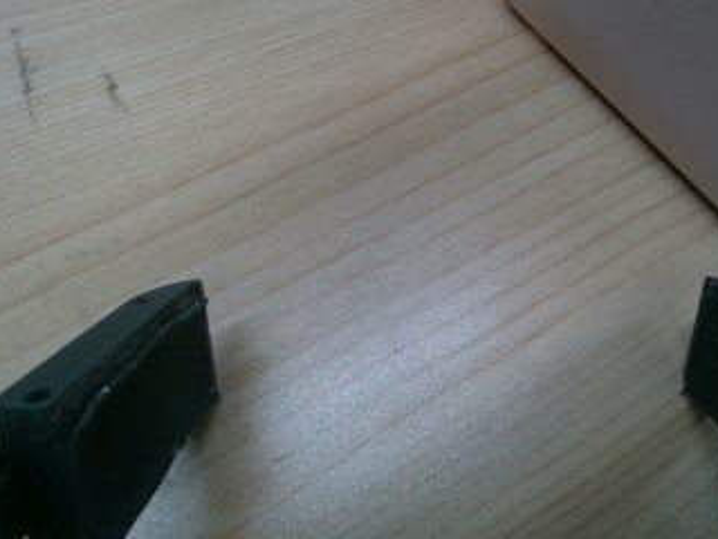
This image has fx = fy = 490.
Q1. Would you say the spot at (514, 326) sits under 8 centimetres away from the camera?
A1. no

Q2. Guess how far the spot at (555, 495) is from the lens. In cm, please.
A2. 9.4

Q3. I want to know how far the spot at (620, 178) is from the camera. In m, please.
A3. 0.124

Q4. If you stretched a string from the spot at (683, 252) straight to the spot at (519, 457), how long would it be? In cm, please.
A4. 6.6

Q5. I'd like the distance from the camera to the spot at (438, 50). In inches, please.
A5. 5.7

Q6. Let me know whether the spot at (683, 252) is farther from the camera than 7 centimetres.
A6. yes

